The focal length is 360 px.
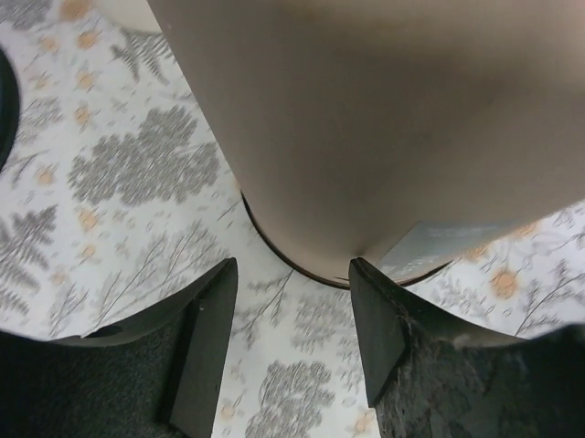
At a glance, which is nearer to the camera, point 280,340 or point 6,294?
point 280,340

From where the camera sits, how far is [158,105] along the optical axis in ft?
1.03

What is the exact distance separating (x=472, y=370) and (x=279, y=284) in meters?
0.23

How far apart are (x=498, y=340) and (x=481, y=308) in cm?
22.6

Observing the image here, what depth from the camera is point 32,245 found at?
29.4 cm

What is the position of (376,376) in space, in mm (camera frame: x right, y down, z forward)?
(24, 46, 108)

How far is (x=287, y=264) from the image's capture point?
10.88 inches

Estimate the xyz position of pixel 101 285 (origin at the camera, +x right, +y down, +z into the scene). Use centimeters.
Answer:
(-15.5, 5.0, 28.4)

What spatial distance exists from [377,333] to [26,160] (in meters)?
0.34

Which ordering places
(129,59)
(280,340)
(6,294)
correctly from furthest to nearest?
(129,59), (6,294), (280,340)

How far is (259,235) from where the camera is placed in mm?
285

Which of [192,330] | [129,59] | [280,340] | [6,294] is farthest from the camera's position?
[129,59]

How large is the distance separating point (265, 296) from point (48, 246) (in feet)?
0.61

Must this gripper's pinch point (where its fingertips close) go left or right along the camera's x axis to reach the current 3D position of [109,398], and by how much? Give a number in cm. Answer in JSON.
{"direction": "left", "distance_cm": 2.9}

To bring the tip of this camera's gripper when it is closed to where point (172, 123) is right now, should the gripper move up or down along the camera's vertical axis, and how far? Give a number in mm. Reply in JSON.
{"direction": "up", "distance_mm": 105}

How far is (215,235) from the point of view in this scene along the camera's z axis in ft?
0.94

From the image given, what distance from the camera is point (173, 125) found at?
309 millimetres

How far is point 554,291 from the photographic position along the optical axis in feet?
0.86

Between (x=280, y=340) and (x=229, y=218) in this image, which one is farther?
(x=229, y=218)

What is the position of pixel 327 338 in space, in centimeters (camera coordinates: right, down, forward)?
(2.4, 8.6, 26.5)

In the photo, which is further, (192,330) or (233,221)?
(233,221)

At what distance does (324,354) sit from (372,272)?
0.16 m

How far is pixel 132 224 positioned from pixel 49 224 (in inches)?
2.84

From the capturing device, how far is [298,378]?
26.1 centimetres

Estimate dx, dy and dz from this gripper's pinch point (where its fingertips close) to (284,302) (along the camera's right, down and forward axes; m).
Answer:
(-0.008, 0.042, 0.123)

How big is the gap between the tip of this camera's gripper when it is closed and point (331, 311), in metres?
0.13

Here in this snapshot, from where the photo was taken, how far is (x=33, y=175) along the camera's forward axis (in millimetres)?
307
